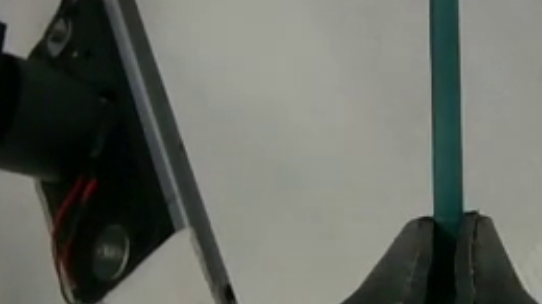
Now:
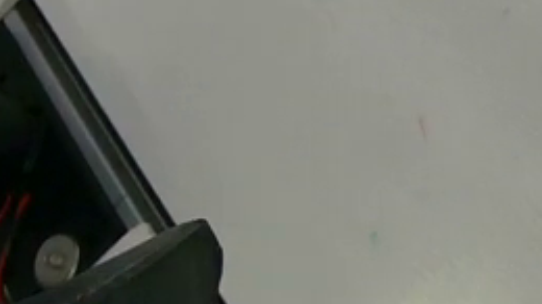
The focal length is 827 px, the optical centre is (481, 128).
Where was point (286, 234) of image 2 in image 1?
[307, 270]
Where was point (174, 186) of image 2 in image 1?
[218, 193]
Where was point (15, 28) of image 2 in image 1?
out of view
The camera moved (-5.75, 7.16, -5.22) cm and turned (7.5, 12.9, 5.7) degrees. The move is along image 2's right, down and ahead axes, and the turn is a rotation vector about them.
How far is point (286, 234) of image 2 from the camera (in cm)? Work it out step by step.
Match in image 1: (307, 270)
Lens distortion: small
With the camera's turn undone = (307, 270) rotated by (-7.5, -12.9, -5.7) degrees = (112, 429)
Shift in y = 429 − 234 = 195 px
Pixels from centre = 429 − 128 = 301 px
Depth = (focal length × move down − pixels from centre × move ahead) ÷ shift = (827 × 7.16 − 301 × (-5.22)) ÷ 195 = (5921.32 − (-1571.22)) ÷ 195 = 7492.54 ÷ 195 = 38.4 cm
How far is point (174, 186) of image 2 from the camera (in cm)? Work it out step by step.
Match in image 1: (218, 193)
Lens distortion: small
With the camera's turn undone = (218, 193) rotated by (-7.5, -12.9, -5.7) degrees = (-1, 357)
Shift in x = -1 − 174 = -175 px
Pixels from centre = -1 − 481 = -482 px
Depth = (focal length × move right − pixels from centre × move ahead) ÷ shift = (827 × (-5.75) − (-482) × (-5.22)) ÷ (-175) = (-4755.25 − 2516.04) ÷ (-175) = -7271.29 ÷ (-175) = 41.6 cm
